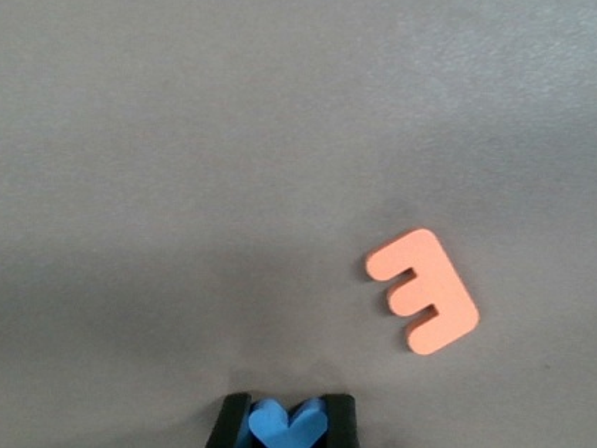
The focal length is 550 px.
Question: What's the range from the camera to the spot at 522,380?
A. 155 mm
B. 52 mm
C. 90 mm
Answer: A. 155 mm

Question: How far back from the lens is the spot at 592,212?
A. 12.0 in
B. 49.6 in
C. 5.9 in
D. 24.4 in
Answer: C. 5.9 in

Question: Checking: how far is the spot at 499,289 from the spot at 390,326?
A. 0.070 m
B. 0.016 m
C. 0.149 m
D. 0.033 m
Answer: D. 0.033 m

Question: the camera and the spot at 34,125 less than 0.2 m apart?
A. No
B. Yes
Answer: B. Yes

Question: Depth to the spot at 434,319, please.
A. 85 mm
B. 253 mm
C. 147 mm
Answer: C. 147 mm

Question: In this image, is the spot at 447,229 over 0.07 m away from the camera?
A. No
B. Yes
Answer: B. Yes

